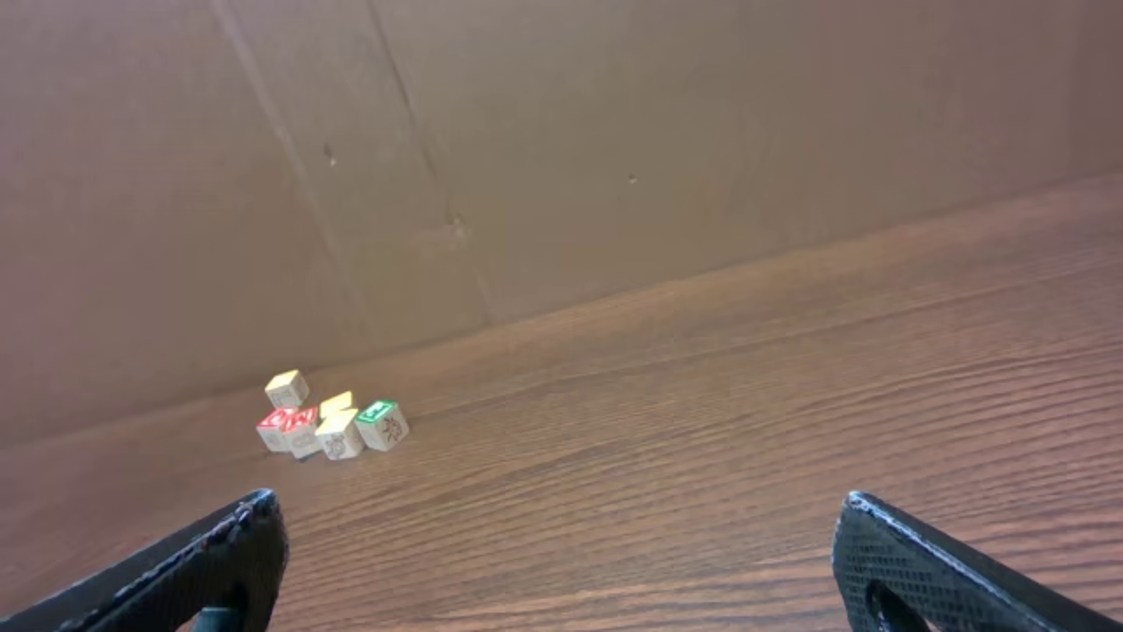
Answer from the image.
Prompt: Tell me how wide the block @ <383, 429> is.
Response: About 3.8 centimeters.

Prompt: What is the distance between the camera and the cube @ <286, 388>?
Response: About 60.6 centimeters.

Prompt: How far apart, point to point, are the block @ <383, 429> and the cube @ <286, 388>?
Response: About 18.9 centimeters.

